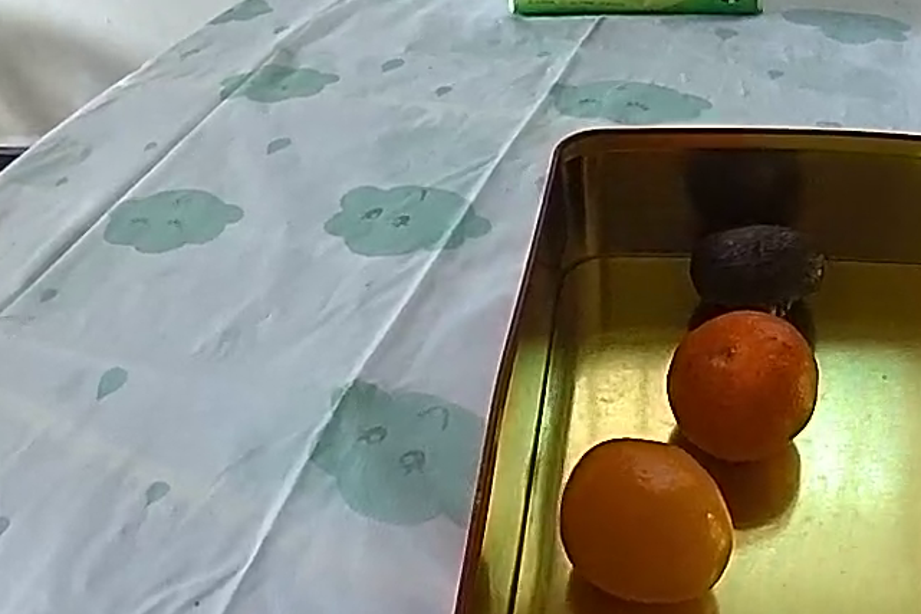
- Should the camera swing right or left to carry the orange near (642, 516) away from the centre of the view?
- Left
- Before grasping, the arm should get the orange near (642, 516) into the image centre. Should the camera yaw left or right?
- Right
